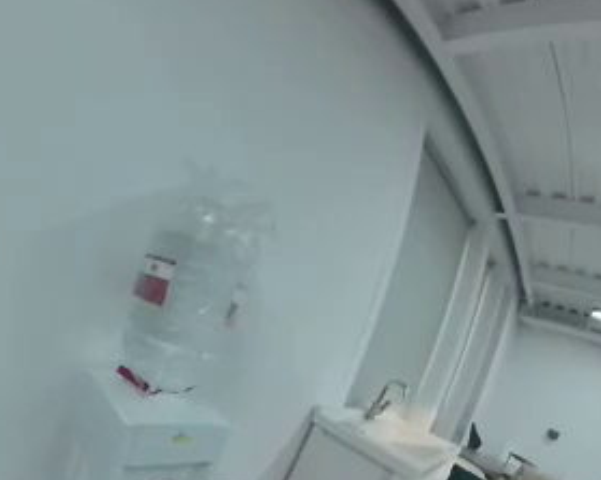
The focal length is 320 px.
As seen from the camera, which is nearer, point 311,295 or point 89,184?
point 89,184

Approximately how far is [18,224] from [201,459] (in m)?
0.706

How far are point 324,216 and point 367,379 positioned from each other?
1.255m

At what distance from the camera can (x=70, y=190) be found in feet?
2.129

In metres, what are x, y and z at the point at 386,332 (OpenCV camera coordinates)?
(0.579, 0.575, 2.150)

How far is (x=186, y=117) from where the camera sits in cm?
88.1

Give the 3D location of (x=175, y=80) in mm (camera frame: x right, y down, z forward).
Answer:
(-311, -458, 857)

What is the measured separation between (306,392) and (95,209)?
1112mm

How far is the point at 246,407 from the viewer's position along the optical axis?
1.067 metres

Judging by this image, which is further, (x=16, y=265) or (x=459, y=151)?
(x=459, y=151)

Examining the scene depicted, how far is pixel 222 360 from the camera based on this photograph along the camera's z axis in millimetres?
978

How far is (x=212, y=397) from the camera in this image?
952mm

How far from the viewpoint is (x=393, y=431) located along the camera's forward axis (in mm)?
1696

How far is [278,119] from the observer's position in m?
1.138

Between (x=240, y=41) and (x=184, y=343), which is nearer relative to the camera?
(x=184, y=343)

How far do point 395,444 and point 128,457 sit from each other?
1.400 metres

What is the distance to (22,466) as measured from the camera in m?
0.497

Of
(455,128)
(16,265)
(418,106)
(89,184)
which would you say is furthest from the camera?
(455,128)

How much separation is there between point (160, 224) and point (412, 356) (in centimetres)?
243.9

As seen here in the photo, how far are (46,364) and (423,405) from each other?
3.190 metres

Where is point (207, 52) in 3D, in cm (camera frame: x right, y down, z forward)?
(-23.5, -57.0, 93.4)

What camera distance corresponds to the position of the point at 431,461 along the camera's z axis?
1.353 m

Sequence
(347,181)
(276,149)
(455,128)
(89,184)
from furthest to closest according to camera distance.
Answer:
(455,128) → (347,181) → (276,149) → (89,184)
